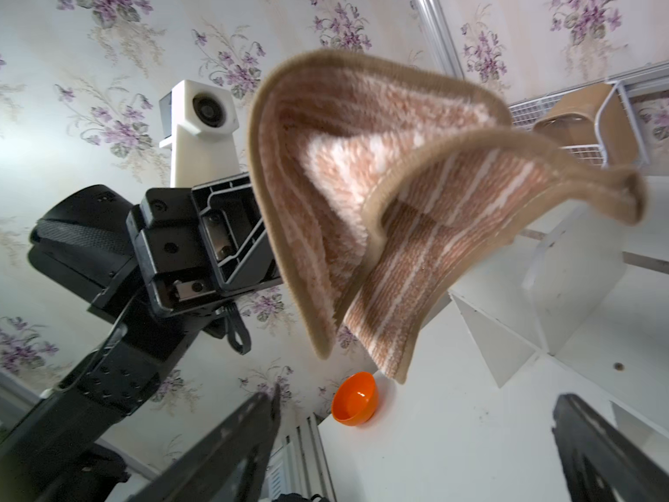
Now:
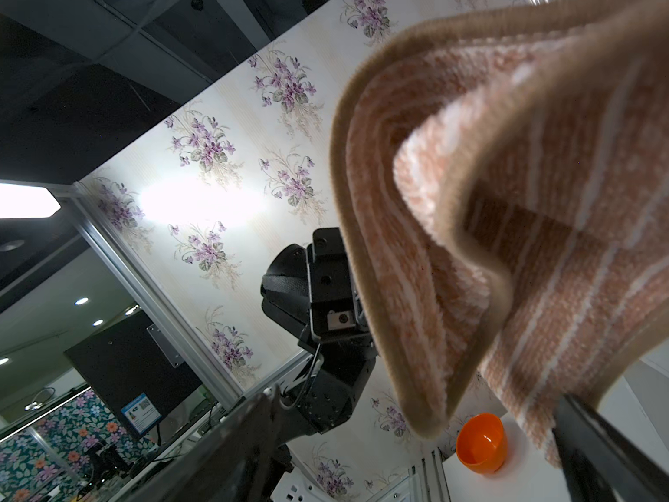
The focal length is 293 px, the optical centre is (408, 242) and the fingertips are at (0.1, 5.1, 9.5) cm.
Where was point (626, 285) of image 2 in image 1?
[442, 248]
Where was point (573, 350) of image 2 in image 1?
[411, 290]
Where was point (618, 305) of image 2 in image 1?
[437, 260]
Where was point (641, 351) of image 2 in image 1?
[445, 288]
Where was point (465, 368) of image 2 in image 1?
[340, 309]
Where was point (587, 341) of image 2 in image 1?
[419, 283]
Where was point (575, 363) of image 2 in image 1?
[411, 298]
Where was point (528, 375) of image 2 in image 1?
[381, 311]
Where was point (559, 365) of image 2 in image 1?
[401, 301]
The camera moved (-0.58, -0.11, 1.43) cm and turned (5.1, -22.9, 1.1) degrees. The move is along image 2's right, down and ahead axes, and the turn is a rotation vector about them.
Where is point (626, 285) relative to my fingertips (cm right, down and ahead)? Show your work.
In image 1: (442, 248)
Lens distortion: small
With the camera's turn undone = (442, 248) rotated by (-5.1, 22.9, -1.1) degrees = (575, 275)
Disparity in x = 575 - 626 = -51 px
Pixels from centre = 575 - 408 = 167 px
Depth = (focal length × move right - pixels from centre × move ahead) / disparity = (293 × (-0.58) - 167 × 1.43) / (-51) = (-169.94 - 238.81) / (-51) = -408.75 / (-51) = 8.0 cm
Right of the camera = (x - centre x) × depth / focal length = (626 - 408) × 8.0 / 293 = 6.0 cm
Down from the camera = (y - centre y) × depth / focal length = (285 - 242) × 8.0 / 293 = 1.2 cm
Offset = (right, down, depth) - fingertips = (6.0, 1.2, 8.0) - (0.1, 5.1, 9.5) = (5.9, -3.9, -1.5) cm
Between the fingers? no
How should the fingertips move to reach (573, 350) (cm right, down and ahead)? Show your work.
In image 1: (411, 290)
Lens distortion: small
With the camera's turn undone = (411, 290) rotated by (-5.1, 22.9, -1.1) degrees = (538, 322)
Disparity in x = 538 - 573 = -35 px
Pixels from centre = 538 - 408 = 130 px
Depth = (focal length × move right - pixels from centre × move ahead) / disparity = (293 × (-0.58) - 130 × 1.43) / (-35) = (-169.94 - 185.9) / (-35) = -355.84 / (-35) = 10.2 cm
Right of the camera ≈ 5.8 cm
Down from the camera ≈ 3.5 cm
Offset = (right, down, depth) - fingertips = (5.8, 3.5, 10.2) - (0.1, 5.1, 9.5) = (5.7, -1.6, 0.7) cm
Between the fingers? no
